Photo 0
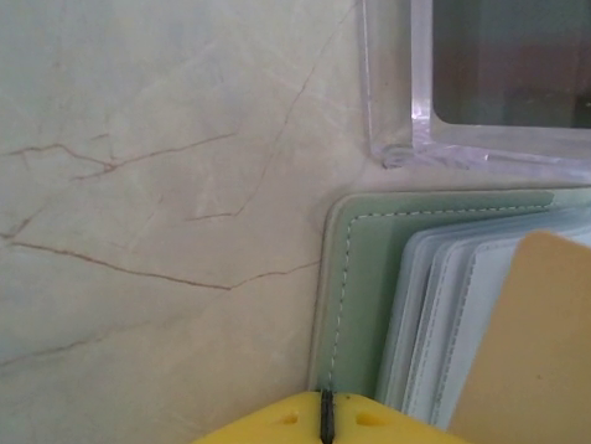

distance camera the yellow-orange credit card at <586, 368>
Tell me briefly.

About 6.4cm.

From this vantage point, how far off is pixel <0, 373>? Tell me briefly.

6.4cm.

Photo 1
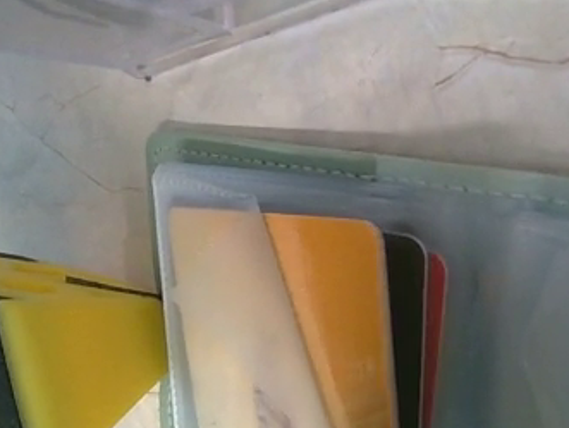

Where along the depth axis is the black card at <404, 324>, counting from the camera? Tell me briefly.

9.5cm from the camera.

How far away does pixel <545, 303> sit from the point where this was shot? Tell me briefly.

I'd say 8.6cm.

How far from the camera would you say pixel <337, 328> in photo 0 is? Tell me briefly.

Its depth is about 8.8cm.

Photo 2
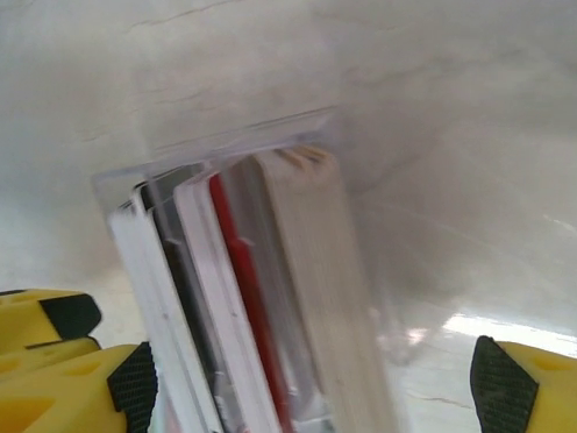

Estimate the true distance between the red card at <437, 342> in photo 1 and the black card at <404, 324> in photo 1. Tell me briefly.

Looks like 0.6cm.

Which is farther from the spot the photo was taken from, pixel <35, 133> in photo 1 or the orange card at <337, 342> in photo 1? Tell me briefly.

That would be pixel <35, 133> in photo 1.

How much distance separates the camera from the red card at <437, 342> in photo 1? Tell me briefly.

9.5cm, roughly.

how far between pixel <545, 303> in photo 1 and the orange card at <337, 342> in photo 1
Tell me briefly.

3.0cm or so.

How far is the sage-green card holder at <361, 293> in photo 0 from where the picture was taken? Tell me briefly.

About 8.7cm from the camera.

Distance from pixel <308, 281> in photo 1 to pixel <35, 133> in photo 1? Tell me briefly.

Close to 10.7cm.

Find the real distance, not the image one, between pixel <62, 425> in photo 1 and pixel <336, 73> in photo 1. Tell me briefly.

Around 7.8cm, point to point.

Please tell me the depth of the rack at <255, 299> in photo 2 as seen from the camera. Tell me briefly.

11.9cm from the camera.

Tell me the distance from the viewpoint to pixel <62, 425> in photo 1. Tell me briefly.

About 12.2cm.

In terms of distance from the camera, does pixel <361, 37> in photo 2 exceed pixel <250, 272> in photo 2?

yes

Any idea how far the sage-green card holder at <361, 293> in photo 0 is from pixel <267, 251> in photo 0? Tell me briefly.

Close to 2.0cm.

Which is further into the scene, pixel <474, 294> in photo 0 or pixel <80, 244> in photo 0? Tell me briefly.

That's pixel <474, 294> in photo 0.

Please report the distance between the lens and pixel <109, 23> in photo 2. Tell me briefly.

It's roughly 19.1cm from the lens.

